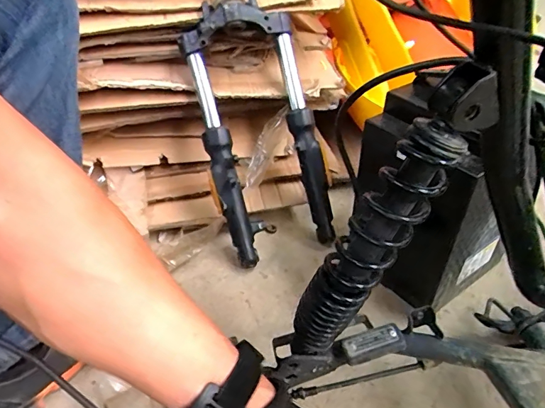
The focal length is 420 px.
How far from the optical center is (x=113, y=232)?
0.25 m

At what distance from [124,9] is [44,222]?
1.619 feet

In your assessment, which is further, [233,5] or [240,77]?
[240,77]

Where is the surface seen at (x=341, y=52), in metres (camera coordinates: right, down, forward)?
(0.138, -0.304, 0.838)

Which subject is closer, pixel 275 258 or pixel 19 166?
pixel 19 166

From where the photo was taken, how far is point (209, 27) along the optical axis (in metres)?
0.61

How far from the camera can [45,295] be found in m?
0.23

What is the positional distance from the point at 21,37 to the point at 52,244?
169 millimetres

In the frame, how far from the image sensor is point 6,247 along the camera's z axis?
22.6 centimetres

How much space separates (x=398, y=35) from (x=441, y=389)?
1.933 ft

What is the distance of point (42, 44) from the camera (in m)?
0.32

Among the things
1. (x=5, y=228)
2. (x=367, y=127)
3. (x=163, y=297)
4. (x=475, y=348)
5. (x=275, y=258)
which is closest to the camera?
(x=5, y=228)

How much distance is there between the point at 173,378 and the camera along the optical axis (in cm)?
26.3

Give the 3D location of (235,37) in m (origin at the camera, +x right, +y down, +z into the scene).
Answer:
(-0.058, -0.260, 0.652)

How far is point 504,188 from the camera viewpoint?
45.8cm

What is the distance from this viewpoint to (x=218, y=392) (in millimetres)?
272

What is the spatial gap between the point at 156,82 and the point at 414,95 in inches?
15.10

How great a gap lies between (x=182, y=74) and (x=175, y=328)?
0.50m

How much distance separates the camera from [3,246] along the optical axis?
8.87 inches

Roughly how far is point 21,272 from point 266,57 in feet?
1.93

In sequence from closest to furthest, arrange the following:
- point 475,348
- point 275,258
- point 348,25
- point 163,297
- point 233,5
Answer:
point 163,297 → point 475,348 → point 233,5 → point 275,258 → point 348,25

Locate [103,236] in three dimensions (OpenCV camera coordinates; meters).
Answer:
(-0.099, 0.019, 0.246)

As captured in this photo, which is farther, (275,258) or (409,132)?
(275,258)
